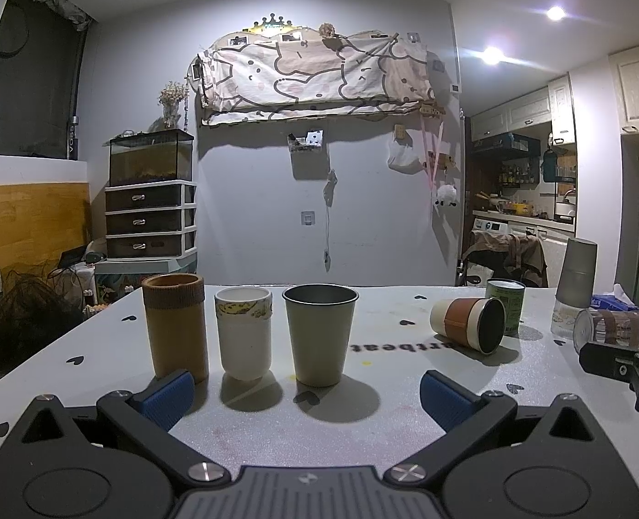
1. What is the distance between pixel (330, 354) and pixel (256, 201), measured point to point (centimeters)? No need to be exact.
About 109 centimeters, straight-line.
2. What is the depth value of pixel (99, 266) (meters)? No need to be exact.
Looks like 1.08 meters.
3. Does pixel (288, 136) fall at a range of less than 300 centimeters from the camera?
yes
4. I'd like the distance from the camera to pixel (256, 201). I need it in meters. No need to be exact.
About 1.36 meters from the camera.
